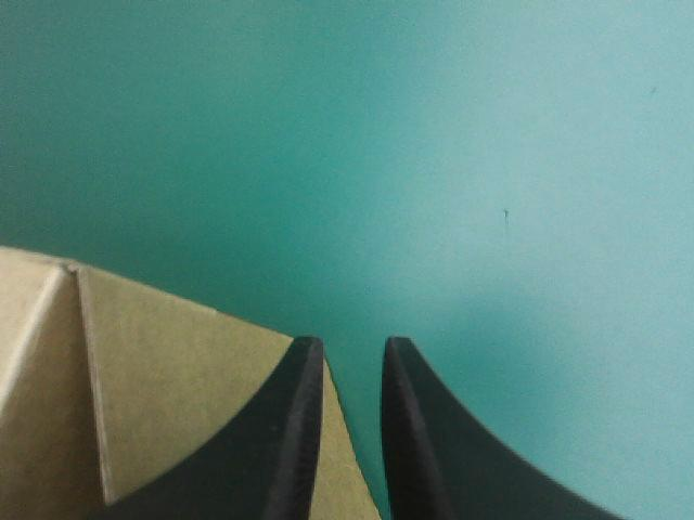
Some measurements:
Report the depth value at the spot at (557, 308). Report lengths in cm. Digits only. 25
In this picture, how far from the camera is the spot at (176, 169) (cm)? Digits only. 31
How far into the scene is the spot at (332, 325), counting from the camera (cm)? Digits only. 28
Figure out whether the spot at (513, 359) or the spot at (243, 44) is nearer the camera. spot at (513, 359)
